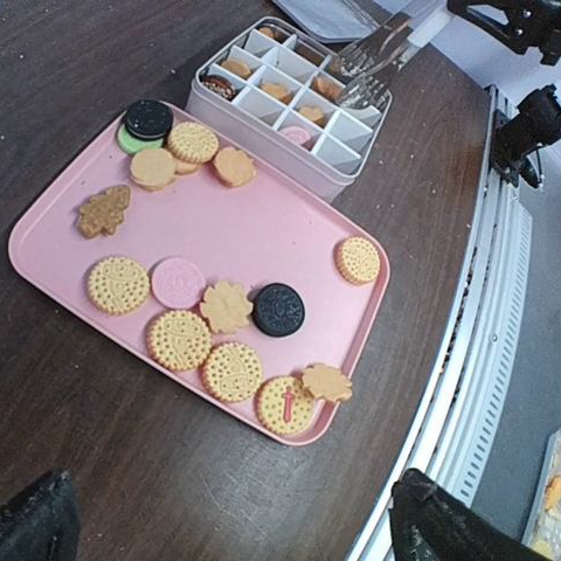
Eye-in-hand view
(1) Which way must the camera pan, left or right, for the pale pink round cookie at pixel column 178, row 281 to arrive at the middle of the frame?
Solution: left
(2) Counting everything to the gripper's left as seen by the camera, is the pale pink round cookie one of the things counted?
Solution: yes
